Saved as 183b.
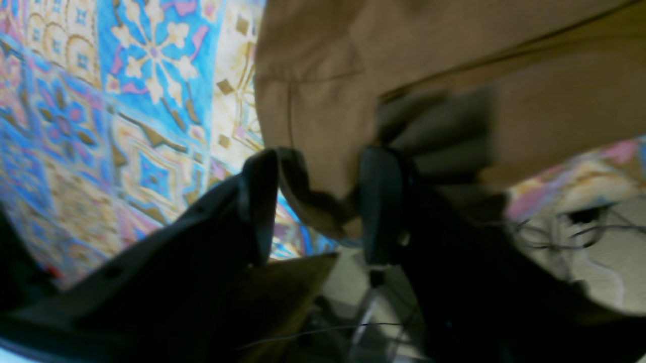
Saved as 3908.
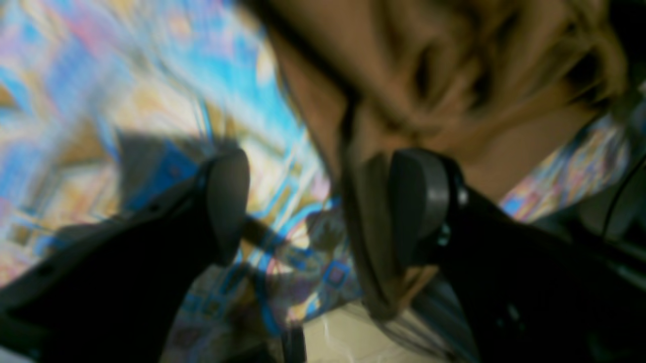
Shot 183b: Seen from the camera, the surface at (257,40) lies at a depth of 12.0 centimeters.
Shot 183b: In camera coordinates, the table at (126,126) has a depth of 19.6 centimeters.
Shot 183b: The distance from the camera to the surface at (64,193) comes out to 26.0 centimeters.
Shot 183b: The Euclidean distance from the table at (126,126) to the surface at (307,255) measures 15.9 centimeters.
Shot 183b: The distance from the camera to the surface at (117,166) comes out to 21.6 centimeters.
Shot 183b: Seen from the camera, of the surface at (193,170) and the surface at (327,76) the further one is the surface at (193,170).
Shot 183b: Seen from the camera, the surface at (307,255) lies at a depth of 18.6 centimeters.
